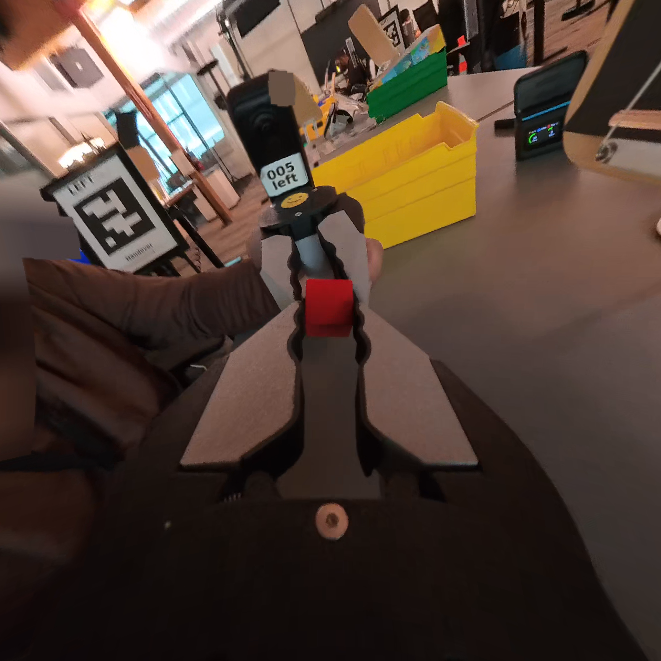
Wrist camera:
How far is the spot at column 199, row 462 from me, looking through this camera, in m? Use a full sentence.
From the viewpoint of this photo, the spot at column 199, row 462 is 0.063 m away.

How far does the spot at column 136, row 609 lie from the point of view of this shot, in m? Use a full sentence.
The spot at column 136, row 609 has a depth from the camera of 0.040 m.

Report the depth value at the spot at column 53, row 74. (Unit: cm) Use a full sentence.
The estimated depth of the spot at column 53, row 74 from the camera is 421.0 cm.

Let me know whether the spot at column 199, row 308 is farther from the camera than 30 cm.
Yes

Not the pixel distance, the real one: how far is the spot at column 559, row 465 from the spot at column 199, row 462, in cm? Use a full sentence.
Measured point to point, the spot at column 559, row 465 and the spot at column 199, row 462 are 18.9 cm apart.

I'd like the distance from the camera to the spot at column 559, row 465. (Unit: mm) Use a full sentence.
The estimated depth of the spot at column 559, row 465 from the camera is 156 mm.

